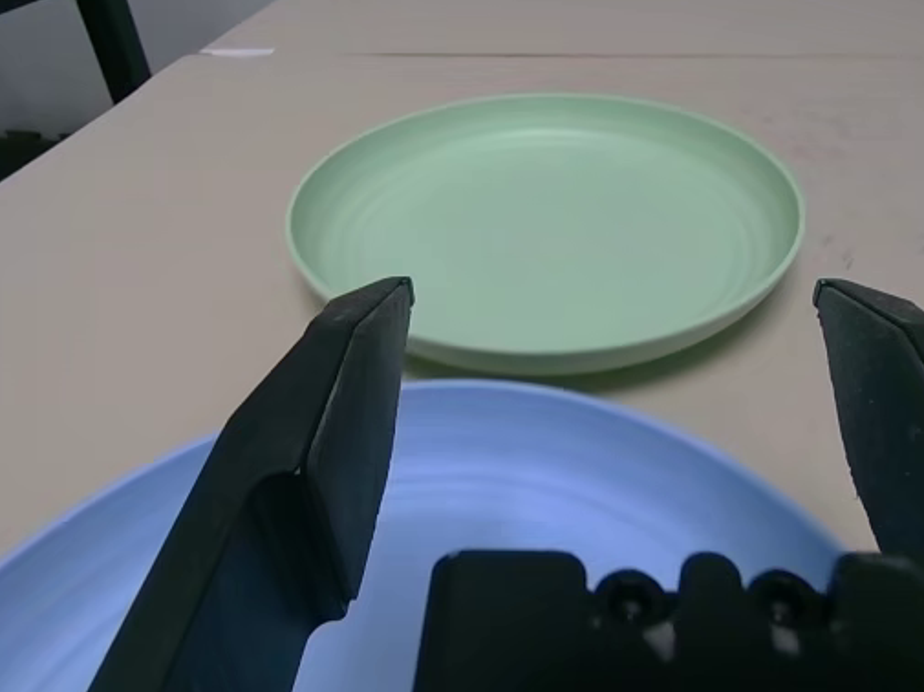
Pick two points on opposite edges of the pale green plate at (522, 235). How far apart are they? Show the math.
Real size ≈ 17.7 cm
Opposite edges: (288, 235), (802, 235)
Size in pixels = 802 − 288 = 514 px
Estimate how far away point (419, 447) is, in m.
0.186
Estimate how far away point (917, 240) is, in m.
0.286
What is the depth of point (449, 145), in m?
0.345
